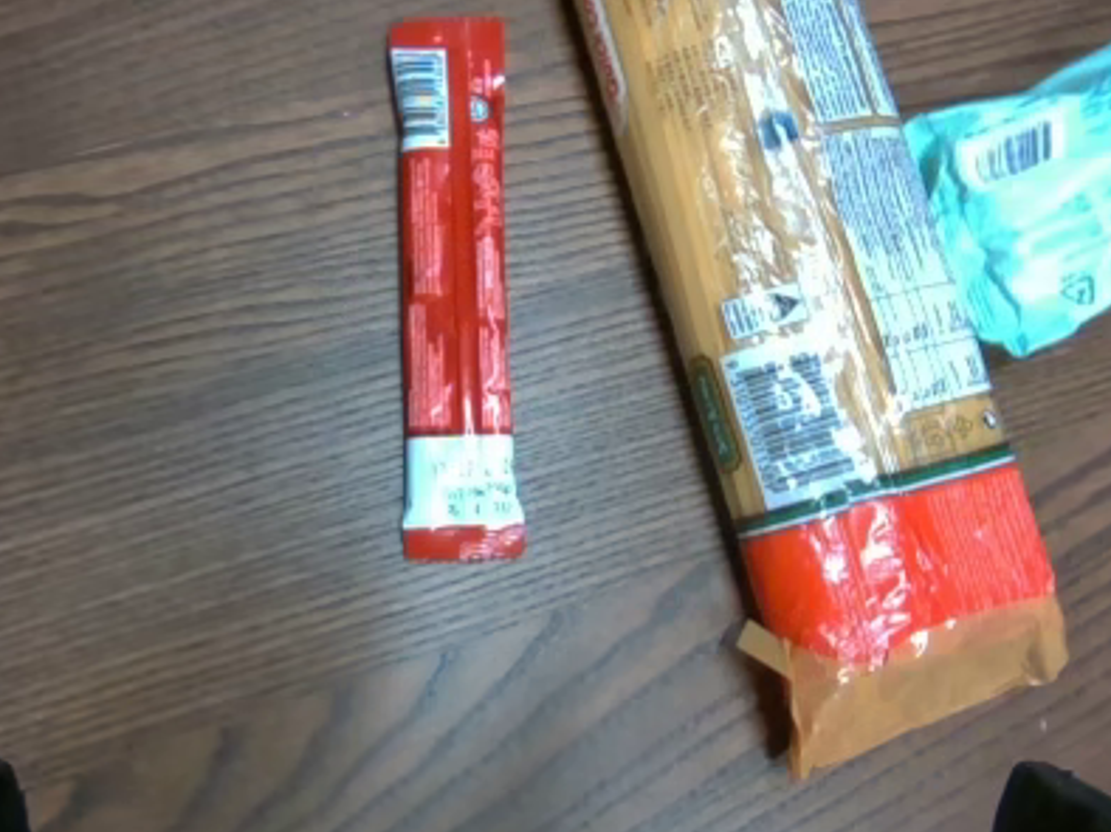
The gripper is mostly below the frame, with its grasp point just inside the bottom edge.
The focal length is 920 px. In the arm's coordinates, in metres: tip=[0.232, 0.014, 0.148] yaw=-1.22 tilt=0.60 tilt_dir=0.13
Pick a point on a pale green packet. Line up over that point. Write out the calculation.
Pale green packet: pixel (1103, 170)
Spot straight below the gripper: (408, 682)
Offset right in the image ≈ 0.201 m
Offset up in the image ≈ 0.150 m
Image right, in the arm's axes = (cos(yaw), sin(yaw)) = (cos(-1.22), sin(-1.22)) = (0.344, -0.939)
Image up, in the arm's axes = (-sin(yaw), cos(yaw)) = (0.939, 0.344)
Move = offset right * image right + offset up * image up = 0.201 * (0.344, -0.939) + 0.150 * (0.939, 0.344) = (0.210, -0.137) m
New position = tip + move = (0.232, 0.014) + (0.210, -0.137) = (0.442, -0.123) m
Length of the move = sqrt(0.210^2 + (-0.137)^2) = 0.251 m
Lined up to begin with (within 0.02 m)? 0.251 >= 0.02, so no
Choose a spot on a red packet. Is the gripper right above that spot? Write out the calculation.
Red packet: pixel (466, 517)
Spot straight below the gripper: (408, 682)
Offset right in the image ≈ 0.014 m
Offset up in the image ≈ 0.045 m
Image right, in the arm's axes = (cos(yaw), sin(yaw)) = (cos(-1.22), sin(-1.22)) = (0.344, -0.939)
Image up, in the arm's axes = (-sin(yaw), cos(yaw)) = (0.939, 0.344)
Move = offset right * image right + offset up * image up = 0.014 * (0.344, -0.939) + 0.045 * (0.939, 0.344) = (0.047, 0.002) m
New position = tip + move = (0.232, 0.014) + (0.047, 0.002) = (0.279, 0.016) m
Length of the move = sqrt(0.047^2 + 0.002^2) = 0.047 m
Lined up (within 0.02 m)? 0.047 >= 0.02, so no
